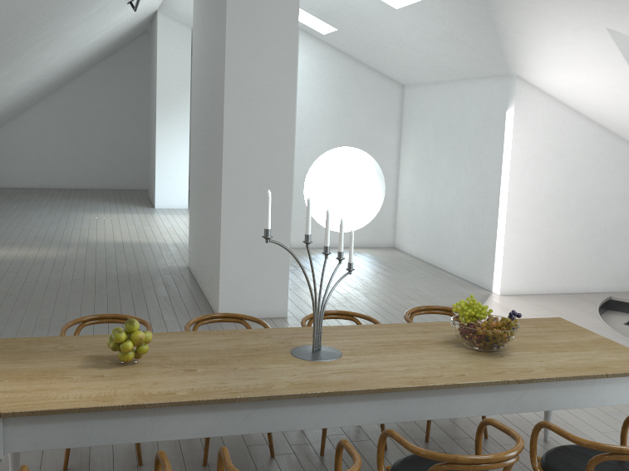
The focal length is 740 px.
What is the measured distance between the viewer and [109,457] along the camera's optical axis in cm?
429

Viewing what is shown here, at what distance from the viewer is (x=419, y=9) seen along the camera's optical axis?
25.7 feet

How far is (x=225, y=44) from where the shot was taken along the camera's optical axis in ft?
22.7

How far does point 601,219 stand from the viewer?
915 centimetres

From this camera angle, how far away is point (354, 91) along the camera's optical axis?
452 inches

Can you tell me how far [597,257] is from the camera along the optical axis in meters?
9.23

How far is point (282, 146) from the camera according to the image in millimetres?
7214

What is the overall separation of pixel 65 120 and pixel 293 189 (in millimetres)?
9808

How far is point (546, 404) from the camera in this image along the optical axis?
12.0ft

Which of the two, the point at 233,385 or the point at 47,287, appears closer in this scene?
the point at 233,385

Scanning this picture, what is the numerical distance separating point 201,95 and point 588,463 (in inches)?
257

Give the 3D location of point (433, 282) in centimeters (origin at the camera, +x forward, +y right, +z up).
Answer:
(951, 153, -60)

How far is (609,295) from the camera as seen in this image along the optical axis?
917 cm

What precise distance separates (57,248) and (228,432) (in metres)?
8.22

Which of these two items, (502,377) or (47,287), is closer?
(502,377)

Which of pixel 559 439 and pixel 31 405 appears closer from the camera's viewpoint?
pixel 31 405

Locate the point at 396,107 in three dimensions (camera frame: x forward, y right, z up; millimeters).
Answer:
(11720, 1313, 2043)

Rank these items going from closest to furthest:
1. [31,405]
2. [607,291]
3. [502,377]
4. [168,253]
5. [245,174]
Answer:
[31,405] < [502,377] < [245,174] < [607,291] < [168,253]

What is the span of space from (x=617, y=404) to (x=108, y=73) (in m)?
17.4

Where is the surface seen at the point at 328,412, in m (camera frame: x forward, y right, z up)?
(3.33, 0.06, -0.80)

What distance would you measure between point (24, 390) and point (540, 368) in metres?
2.43

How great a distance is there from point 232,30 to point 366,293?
11.4 ft

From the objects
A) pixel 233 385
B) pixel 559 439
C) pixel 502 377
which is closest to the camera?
pixel 233 385
